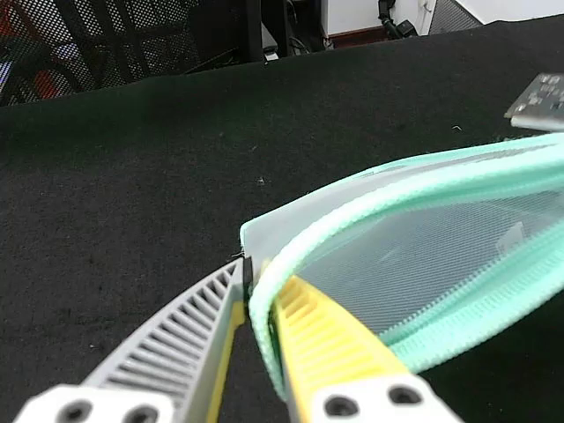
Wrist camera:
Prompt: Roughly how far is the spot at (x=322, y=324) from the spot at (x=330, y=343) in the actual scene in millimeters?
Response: 7 mm.

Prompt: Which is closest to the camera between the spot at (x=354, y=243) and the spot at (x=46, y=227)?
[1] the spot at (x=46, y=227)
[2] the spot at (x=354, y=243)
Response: [2]

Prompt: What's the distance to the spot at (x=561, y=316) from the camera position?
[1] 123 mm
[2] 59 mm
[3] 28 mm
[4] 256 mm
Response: [4]

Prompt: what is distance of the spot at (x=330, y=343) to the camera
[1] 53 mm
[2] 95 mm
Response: [2]

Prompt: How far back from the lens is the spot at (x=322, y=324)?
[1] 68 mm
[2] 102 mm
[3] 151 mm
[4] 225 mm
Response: [2]

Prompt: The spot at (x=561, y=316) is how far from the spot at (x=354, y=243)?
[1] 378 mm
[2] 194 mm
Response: [2]

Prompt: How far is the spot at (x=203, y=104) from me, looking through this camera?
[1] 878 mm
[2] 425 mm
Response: [2]

